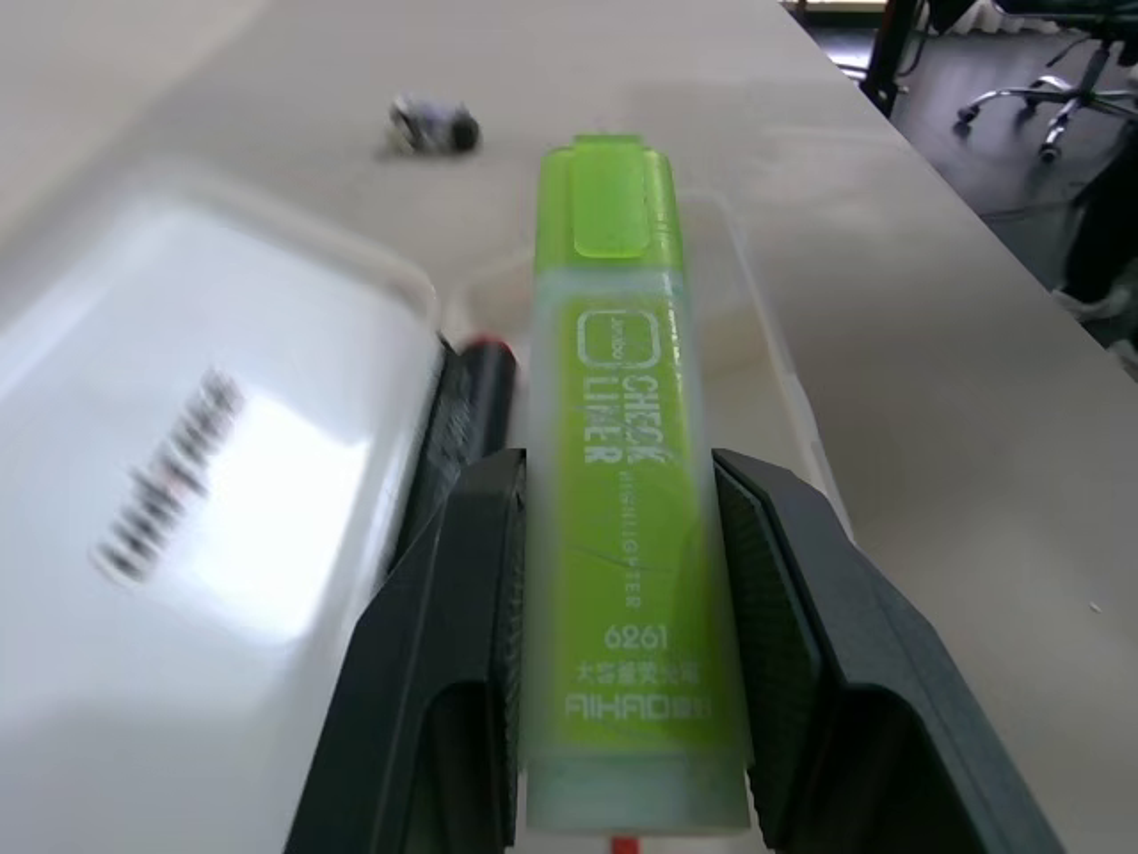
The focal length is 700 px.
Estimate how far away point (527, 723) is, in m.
0.073
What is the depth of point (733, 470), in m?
0.085
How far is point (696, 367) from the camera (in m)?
0.097
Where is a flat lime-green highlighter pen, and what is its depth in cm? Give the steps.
Position in the image: (628, 461)
Edges: (530, 485), (713, 485)
Apparent size = 713 - 530 = 183 px
Physical size: about 2.3 cm
Distance from the camera = focal length * physical size / apparent size = 700 * 2.3 / 183 = 8.8 cm
